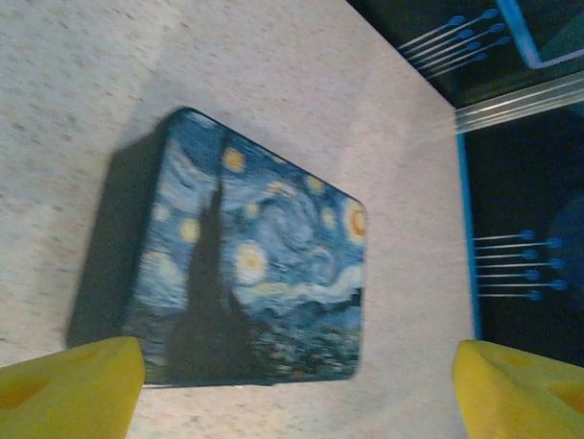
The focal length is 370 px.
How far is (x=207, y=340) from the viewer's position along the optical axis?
17.3cm

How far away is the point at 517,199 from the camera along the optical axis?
2.339 ft

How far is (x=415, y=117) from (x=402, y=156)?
97 millimetres

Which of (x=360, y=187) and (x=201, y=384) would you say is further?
(x=360, y=187)

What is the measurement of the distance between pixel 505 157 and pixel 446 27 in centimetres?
31.7

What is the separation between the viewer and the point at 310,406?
12.89 inches

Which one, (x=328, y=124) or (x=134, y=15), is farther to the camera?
(x=328, y=124)

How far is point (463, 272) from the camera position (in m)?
0.67

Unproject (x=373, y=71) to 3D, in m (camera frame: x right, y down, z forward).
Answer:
(0.110, -0.200, 0.503)

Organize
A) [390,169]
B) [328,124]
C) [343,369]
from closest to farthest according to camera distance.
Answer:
[343,369], [328,124], [390,169]

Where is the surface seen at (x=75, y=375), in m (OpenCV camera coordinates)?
(-0.041, 0.029, 0.070)

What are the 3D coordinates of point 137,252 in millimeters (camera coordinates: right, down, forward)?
(-65, 14, 155)

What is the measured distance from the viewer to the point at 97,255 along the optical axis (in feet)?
0.69

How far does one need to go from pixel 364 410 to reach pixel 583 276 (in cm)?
49.3

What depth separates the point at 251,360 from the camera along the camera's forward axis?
0.627 ft

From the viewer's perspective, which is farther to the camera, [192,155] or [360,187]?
[360,187]

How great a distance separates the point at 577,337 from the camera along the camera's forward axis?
618 millimetres

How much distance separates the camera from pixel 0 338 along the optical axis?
0.576 ft

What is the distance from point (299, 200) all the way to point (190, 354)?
11.2cm

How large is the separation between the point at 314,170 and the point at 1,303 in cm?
27.1

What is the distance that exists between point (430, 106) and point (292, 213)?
0.52 m

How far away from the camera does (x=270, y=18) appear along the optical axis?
1.170 feet

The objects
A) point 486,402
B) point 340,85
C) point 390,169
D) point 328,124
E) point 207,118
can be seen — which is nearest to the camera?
point 486,402
